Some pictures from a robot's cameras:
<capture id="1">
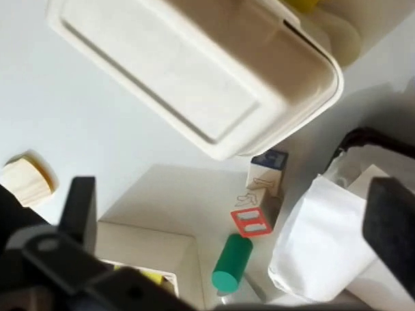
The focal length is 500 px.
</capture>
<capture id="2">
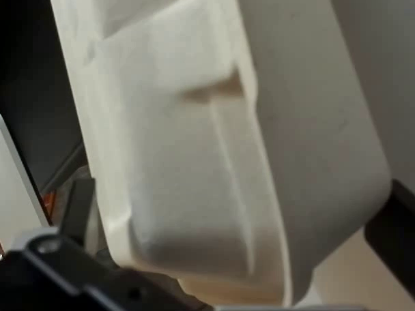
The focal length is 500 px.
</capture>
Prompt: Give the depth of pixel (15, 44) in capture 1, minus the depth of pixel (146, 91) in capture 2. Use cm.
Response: 38.8 cm

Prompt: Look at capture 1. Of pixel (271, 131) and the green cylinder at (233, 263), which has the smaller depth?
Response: pixel (271, 131)

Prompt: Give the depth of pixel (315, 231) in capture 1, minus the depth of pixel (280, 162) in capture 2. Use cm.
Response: 26.9 cm

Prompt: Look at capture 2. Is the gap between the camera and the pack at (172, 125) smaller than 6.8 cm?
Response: no

